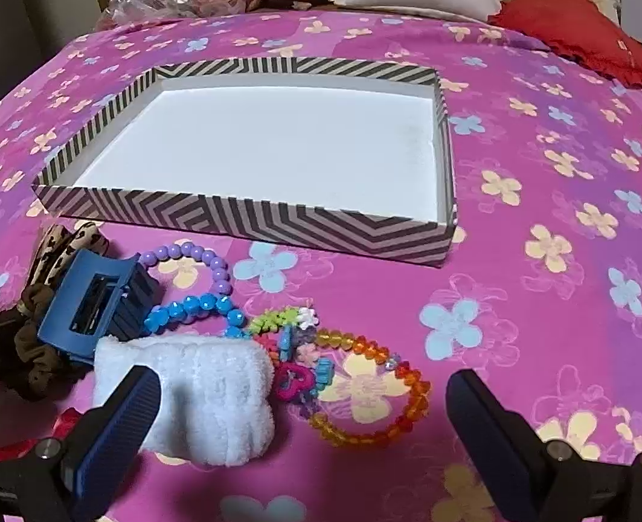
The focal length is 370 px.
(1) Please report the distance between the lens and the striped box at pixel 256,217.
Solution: 21.4 centimeters
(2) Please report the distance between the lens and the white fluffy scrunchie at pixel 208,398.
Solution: 12.8 centimeters
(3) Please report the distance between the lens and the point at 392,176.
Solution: 27.1 centimeters
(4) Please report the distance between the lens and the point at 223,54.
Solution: 48.1 centimeters
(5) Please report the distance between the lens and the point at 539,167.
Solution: 28.1 centimeters
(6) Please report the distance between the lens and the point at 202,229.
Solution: 23.9 centimeters
